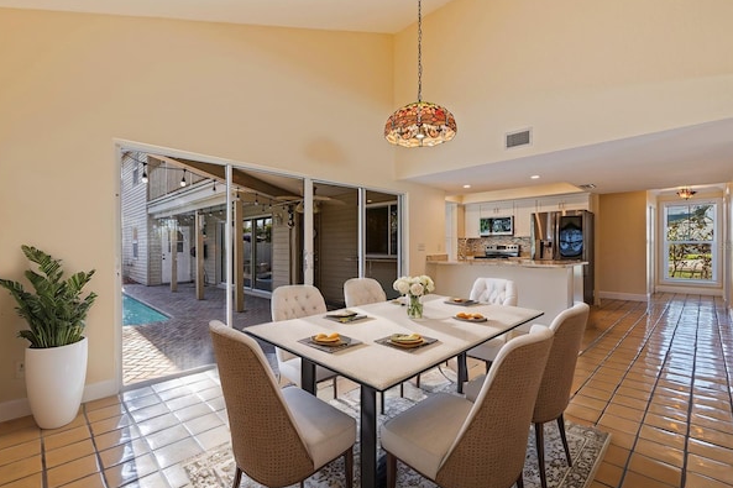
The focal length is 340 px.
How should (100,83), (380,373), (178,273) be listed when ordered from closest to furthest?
(380,373), (100,83), (178,273)

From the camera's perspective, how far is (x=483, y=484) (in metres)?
1.27

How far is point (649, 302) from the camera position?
6.96 m

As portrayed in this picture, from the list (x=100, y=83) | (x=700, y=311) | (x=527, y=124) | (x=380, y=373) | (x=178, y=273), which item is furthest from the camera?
(x=700, y=311)

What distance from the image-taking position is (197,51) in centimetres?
330

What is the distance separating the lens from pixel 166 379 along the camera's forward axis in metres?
3.14

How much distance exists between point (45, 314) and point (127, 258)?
846 millimetres

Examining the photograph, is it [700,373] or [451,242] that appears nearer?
[700,373]

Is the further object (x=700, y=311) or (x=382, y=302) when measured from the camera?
(x=700, y=311)

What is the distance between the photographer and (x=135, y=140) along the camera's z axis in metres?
2.94

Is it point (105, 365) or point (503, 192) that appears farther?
point (503, 192)

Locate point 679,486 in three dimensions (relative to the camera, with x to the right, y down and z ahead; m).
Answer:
(1.64, 1.27, 1.77)

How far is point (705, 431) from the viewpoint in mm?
2276

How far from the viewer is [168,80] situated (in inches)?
123

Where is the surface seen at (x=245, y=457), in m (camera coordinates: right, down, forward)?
(-0.51, 0.89, 1.41)

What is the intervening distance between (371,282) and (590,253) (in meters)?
5.47

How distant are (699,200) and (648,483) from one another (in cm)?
890

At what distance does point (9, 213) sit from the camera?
2.46m

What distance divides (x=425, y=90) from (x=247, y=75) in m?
2.55

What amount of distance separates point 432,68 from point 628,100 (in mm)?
2567

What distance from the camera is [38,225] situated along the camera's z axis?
257 centimetres

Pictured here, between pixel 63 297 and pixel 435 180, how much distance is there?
4.67 metres

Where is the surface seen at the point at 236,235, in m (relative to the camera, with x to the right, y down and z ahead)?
(-1.67, -0.11, 4.35)
